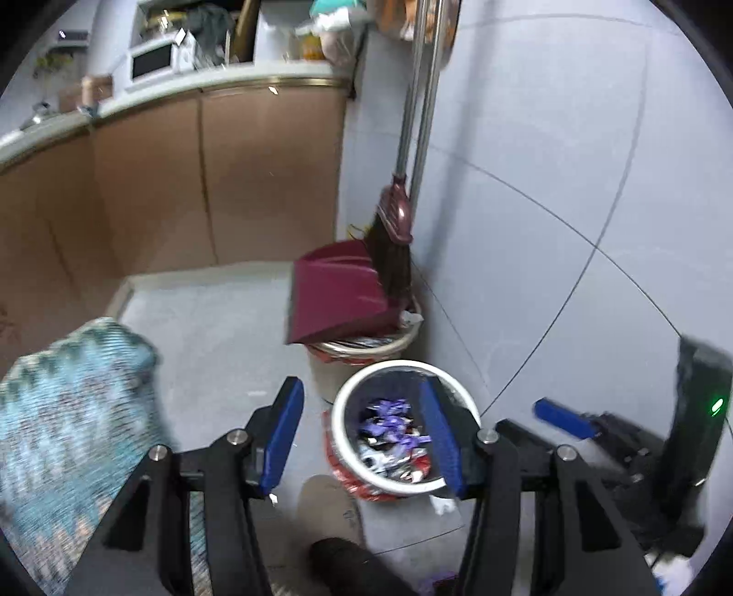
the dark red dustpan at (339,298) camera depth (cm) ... 57
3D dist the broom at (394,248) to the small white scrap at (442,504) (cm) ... 59
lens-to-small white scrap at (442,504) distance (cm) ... 53
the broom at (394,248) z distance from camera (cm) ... 45
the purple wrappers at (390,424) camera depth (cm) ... 53
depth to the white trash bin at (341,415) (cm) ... 42
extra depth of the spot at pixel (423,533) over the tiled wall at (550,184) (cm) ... 20
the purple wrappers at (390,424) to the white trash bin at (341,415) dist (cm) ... 15
